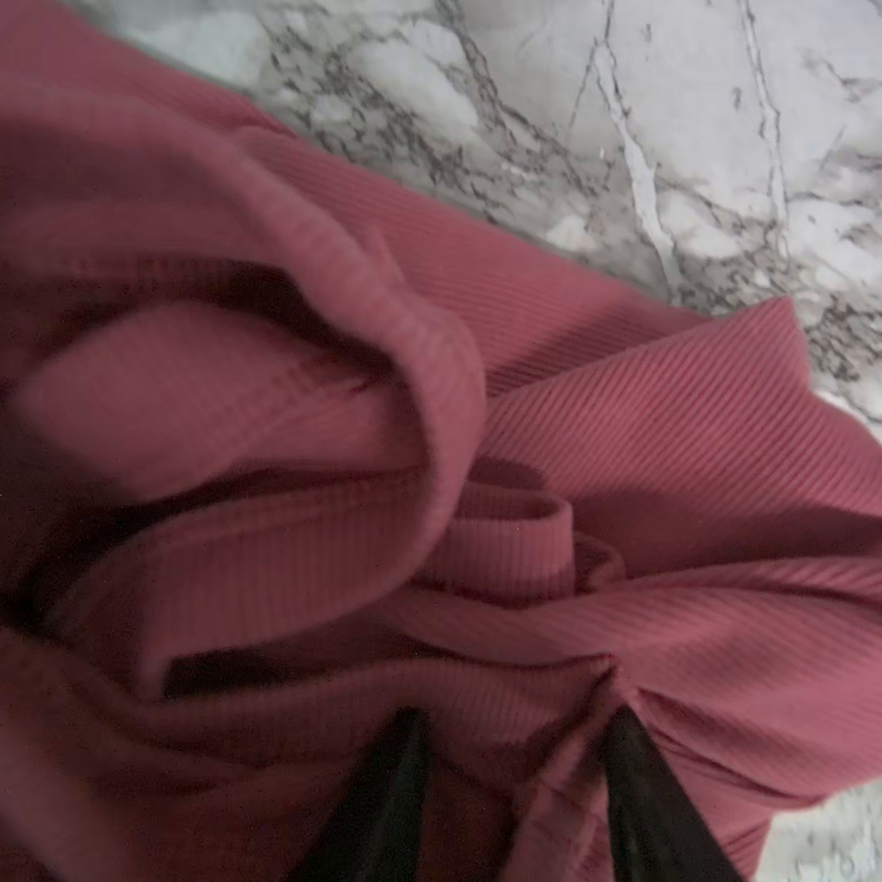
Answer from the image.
Tell me how far the end effector's fingertips are from the dark dusty-rose cloth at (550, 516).
=> ~4.1 cm
